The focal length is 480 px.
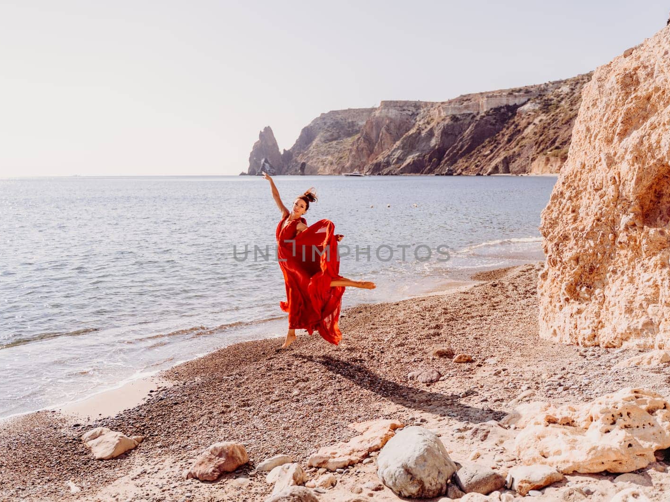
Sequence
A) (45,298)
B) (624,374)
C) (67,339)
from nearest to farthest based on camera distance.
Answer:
(624,374) → (67,339) → (45,298)

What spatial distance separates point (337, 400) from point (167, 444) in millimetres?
1861

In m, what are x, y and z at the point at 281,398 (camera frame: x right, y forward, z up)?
(-0.64, 5.73, -1.77)

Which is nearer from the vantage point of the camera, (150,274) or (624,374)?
(624,374)

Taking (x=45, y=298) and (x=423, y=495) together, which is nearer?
(x=423, y=495)

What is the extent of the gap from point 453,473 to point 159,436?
3373mm

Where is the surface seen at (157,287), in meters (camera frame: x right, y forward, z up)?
(-5.24, 14.18, -1.07)

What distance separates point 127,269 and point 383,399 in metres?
14.2

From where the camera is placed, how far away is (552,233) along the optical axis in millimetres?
6345

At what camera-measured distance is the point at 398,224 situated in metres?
30.8

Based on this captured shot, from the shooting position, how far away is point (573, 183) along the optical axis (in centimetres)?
621

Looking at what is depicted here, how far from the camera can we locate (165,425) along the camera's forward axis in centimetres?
546

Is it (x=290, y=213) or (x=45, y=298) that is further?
(x=45, y=298)

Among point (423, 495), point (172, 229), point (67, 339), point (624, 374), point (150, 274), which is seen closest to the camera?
point (423, 495)

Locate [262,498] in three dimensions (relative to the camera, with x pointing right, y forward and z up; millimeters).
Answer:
(-556, 3644, -1884)

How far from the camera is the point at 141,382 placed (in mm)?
7242

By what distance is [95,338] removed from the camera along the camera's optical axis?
31.5 ft

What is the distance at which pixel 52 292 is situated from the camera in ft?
44.9

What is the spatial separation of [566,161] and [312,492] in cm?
536

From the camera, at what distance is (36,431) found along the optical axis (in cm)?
569

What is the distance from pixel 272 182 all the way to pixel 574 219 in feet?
13.1

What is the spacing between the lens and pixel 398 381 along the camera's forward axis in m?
5.87

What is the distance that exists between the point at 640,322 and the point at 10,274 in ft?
60.7
